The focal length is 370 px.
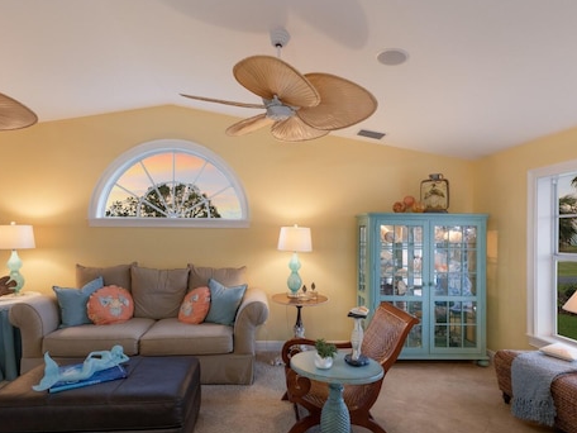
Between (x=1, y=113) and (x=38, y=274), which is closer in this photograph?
(x=1, y=113)

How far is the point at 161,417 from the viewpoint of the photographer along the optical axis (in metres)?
1.93

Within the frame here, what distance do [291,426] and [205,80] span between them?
114 inches

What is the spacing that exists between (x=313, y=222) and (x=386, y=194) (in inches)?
36.1

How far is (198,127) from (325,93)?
2614 millimetres

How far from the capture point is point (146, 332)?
3.15 metres

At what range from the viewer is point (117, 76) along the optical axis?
10.7 ft

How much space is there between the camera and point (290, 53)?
2.58 meters

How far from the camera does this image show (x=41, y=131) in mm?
3985

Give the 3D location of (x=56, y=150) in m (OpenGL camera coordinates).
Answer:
(-2.62, 0.74, -4.00)

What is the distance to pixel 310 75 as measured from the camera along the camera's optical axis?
1.86 m

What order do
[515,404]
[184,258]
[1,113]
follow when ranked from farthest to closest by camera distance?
1. [184,258]
2. [515,404]
3. [1,113]

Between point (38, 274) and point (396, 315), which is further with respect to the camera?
point (38, 274)

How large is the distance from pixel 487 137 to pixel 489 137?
1 centimetres

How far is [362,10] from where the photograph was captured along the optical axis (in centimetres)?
205

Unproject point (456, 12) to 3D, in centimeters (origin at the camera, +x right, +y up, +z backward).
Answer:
(85, 103, -198)

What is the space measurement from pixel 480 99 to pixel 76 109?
383 centimetres

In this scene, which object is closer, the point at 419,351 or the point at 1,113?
the point at 1,113

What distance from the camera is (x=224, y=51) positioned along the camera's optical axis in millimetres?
2743

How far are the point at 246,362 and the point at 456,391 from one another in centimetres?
181

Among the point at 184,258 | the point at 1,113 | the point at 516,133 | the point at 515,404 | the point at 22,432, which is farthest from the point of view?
the point at 184,258

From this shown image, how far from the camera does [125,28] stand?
2544 millimetres

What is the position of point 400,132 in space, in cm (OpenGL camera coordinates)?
(113, 85, -387)
